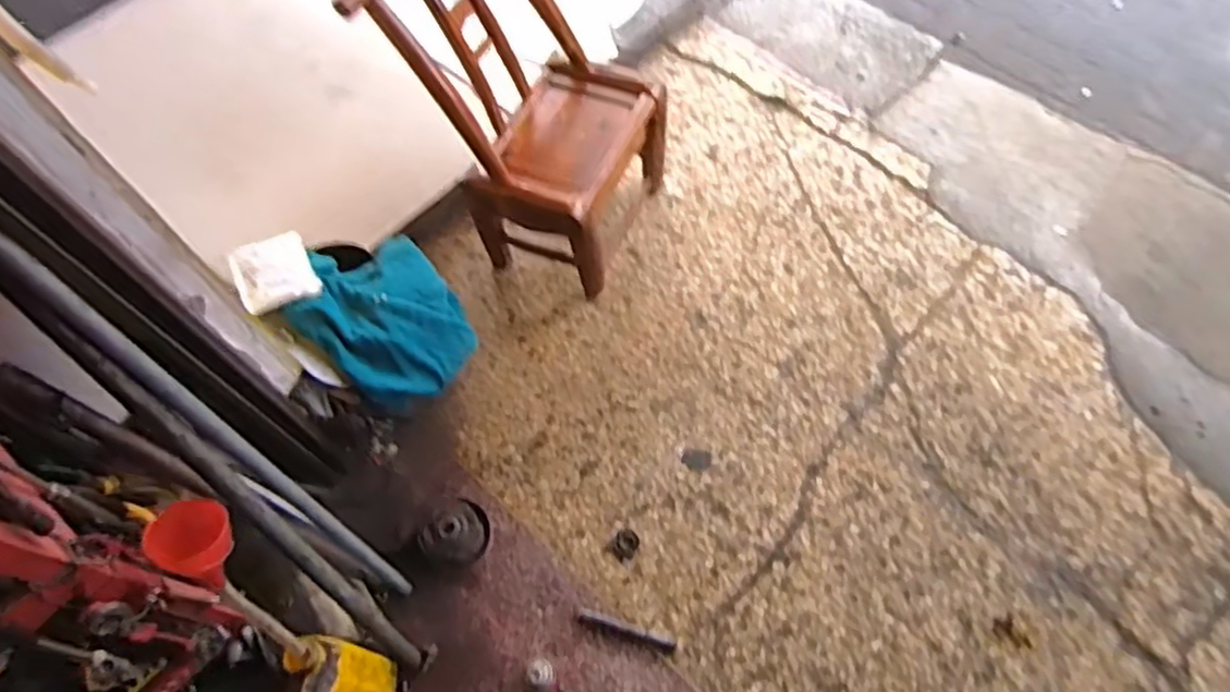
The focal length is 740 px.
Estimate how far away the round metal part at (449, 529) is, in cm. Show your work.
Opposite edges: (480, 506), (432, 561)
Real size: about 14.1 cm
Size in pixels = sqrt((480 - 432)^2 + (561 - 506)^2) = 73 px
Depth = focal length * real size / size in pixels = 740 * 14.1 / 73 = 142.9 cm
